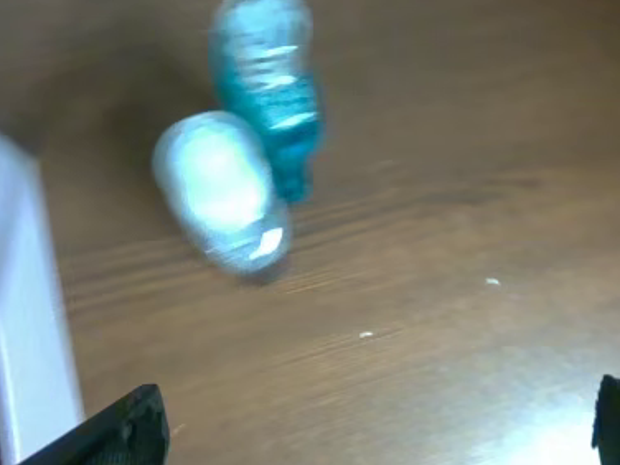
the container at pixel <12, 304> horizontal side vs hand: left
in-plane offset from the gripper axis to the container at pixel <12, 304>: 0.182 metres left and 0.083 metres down
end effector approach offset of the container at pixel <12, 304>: 0.159 metres
